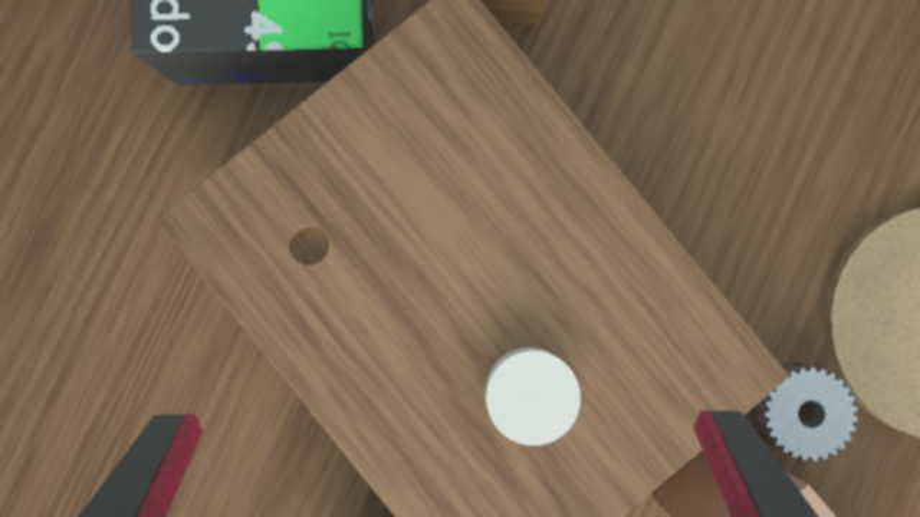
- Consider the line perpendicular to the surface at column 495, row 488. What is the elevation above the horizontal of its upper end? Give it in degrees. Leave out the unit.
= 90
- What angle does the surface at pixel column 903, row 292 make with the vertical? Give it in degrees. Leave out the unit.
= 90
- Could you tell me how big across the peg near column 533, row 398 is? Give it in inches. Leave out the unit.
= 1
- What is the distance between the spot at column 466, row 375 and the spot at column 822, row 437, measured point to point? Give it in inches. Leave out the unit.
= 5
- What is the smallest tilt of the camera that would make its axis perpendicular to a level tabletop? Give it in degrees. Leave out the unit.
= 2
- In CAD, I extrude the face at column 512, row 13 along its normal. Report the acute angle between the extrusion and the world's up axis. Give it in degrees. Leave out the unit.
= 90
